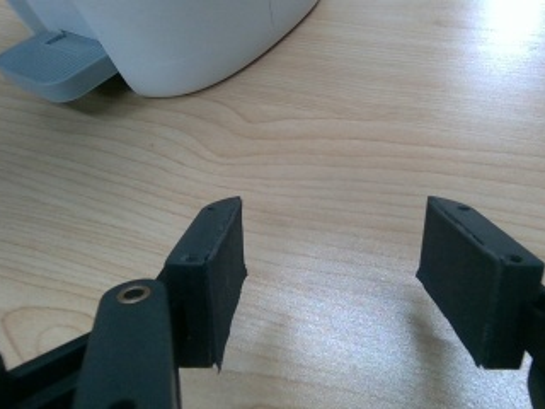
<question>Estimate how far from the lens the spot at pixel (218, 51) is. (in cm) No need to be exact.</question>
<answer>It's about 20 cm away.</answer>
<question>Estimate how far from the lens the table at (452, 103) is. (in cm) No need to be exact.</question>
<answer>It's about 17 cm away.</answer>
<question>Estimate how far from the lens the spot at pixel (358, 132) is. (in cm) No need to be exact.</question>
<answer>It's about 17 cm away.</answer>
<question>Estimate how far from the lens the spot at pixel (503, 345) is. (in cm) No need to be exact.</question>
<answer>It's about 7 cm away.</answer>
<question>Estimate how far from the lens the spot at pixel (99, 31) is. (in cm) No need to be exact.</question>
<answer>It's about 18 cm away.</answer>
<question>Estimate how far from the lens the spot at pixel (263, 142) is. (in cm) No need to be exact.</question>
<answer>It's about 18 cm away.</answer>
